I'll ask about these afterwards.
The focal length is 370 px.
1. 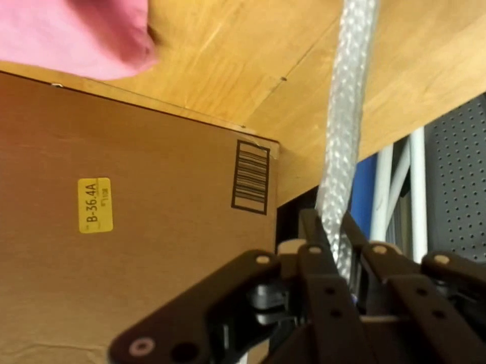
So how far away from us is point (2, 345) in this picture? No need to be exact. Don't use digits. Two hundred sixty-four millimetres.
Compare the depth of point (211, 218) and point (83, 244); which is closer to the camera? Point (83, 244).
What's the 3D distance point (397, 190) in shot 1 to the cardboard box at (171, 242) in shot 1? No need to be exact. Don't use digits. Eight hundred seventeen millimetres.
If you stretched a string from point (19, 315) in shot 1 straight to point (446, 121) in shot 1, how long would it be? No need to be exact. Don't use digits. One thousand thirty-two millimetres.
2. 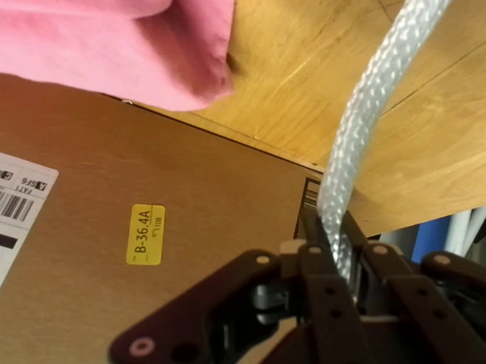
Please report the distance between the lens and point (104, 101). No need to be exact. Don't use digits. Three hundred twenty-seven millimetres.
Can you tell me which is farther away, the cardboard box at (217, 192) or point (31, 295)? The cardboard box at (217, 192).
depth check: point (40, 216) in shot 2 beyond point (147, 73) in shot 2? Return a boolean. True
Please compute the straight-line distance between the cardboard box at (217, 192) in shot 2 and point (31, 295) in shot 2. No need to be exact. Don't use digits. One hundred fifty-four millimetres.
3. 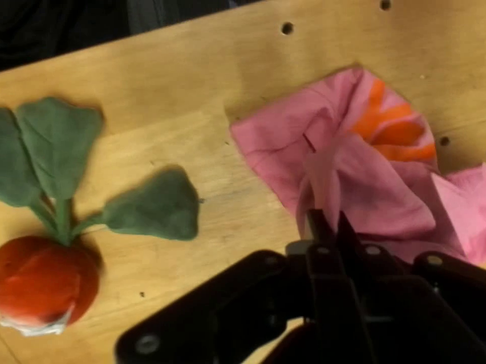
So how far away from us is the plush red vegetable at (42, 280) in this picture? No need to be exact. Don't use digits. Two hundred seventy-five millimetres.
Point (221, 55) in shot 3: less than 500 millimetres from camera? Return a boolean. True
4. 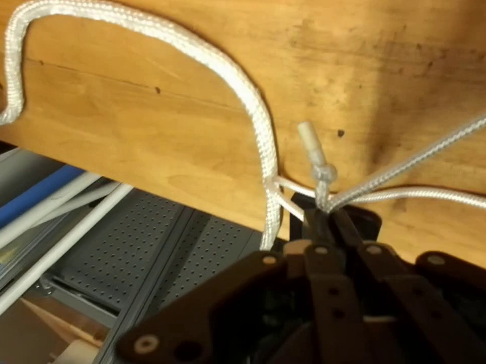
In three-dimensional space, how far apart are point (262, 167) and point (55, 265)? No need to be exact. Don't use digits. Nine hundred twenty-two millimetres.
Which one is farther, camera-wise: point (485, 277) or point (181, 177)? Point (181, 177).
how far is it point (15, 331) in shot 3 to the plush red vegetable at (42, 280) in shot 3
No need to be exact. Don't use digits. One hundred thirty-nine millimetres.
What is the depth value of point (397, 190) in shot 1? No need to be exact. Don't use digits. Nine hundred eighty-nine millimetres.
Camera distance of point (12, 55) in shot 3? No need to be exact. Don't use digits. One thousand sixty-nine millimetres.
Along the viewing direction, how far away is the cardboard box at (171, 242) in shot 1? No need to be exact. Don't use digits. Three hundred thirty-one millimetres.
